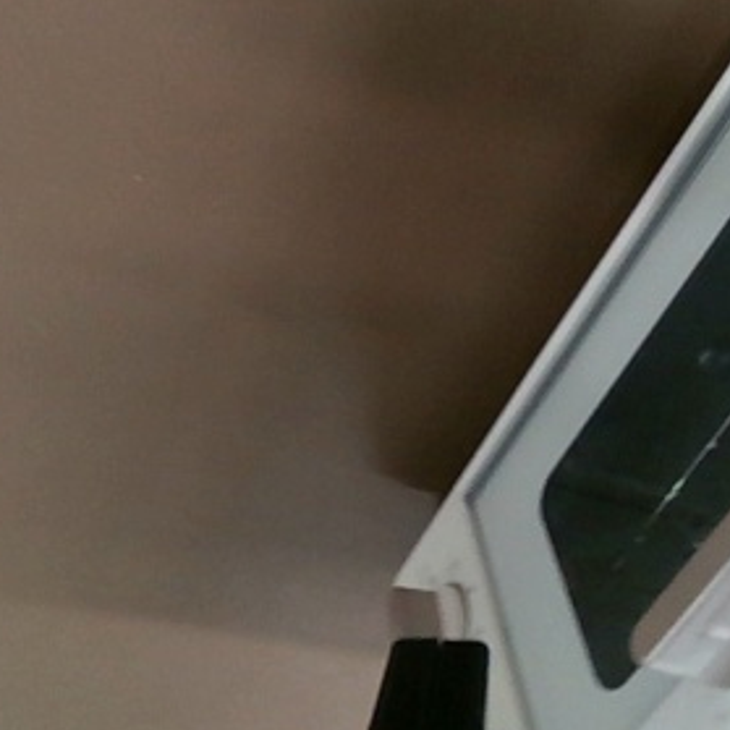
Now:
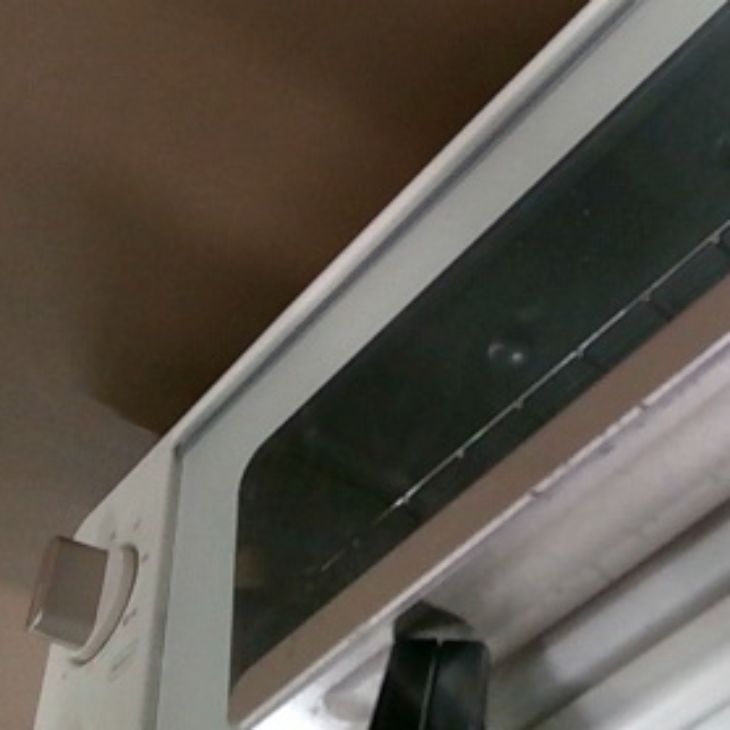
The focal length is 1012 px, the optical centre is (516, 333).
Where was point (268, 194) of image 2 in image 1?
[496, 276]
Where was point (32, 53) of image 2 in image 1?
[307, 211]
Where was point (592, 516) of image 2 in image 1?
out of view
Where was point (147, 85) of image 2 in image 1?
[394, 213]
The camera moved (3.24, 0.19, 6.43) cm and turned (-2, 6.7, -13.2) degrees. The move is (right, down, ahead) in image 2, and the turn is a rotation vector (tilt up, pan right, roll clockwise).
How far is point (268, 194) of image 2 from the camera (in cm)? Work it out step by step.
Same point in image 1: (496, 276)
Lens distortion: small
Corrected for the turn = (496, 276) rotated by (2, -6.7, 13.2) degrees = (395, 223)
Disparity in x = 395 - 268 = 127 px
Pixels from centre = 395 - 516 = -121 px
Depth = (focal length * move right - pixels from centre * move ahead) / disparity = (1012 * 3.24 - (-121) * 6.43) / 127 = (3278.88 - (-778.03)) / 127 = 4056.91 / 127 = 31.9 cm
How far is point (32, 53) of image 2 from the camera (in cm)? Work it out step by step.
Same point in image 1: (307, 211)
Lens distortion: small
Corrected for the turn = (307, 211) rotated by (2, -6.7, 13.2) degrees = (219, 111)
Disparity in x = 219 - 32 = 187 px
Pixels from centre = 219 - 516 = -297 px
Depth = (focal length * move right - pixels from centre * move ahead) / disparity = (1012 * 3.24 - (-297) * 6.43) / 187 = (3278.88 - (-1909.71)) / 187 = 5188.59 / 187 = 27.7 cm
